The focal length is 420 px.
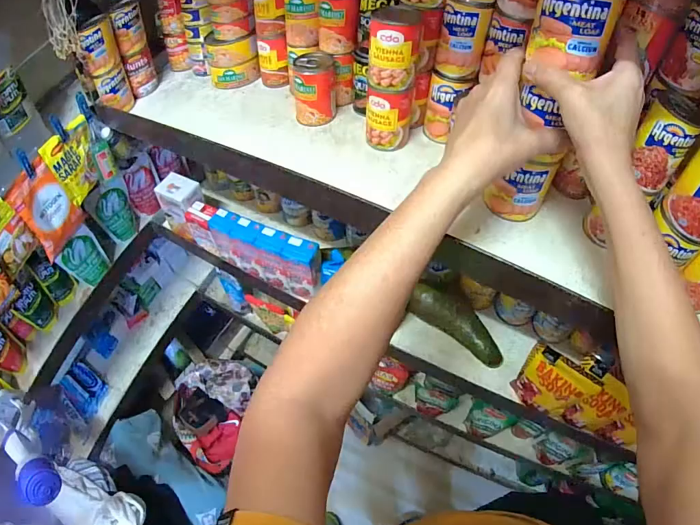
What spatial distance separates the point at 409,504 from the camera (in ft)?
3.741

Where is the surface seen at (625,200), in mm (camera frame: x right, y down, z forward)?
(190, -49, 247)

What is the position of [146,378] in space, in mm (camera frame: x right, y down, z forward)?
(-583, 299, 1047)

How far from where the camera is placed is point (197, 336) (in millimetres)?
1294

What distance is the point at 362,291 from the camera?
0.961 feet

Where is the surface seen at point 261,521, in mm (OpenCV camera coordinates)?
(-58, 145, 206)

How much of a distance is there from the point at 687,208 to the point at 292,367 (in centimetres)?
36.9

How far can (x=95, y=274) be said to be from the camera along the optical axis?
0.738 m

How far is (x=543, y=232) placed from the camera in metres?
0.429

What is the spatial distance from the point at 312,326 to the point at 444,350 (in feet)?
1.427

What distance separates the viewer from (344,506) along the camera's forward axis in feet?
3.876

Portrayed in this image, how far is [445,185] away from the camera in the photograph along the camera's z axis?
0.299 m

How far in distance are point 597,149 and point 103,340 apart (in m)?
1.165

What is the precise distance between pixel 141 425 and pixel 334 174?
2.834ft

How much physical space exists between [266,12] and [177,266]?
813mm

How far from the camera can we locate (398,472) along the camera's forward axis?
121.4 centimetres

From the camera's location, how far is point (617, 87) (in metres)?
0.242
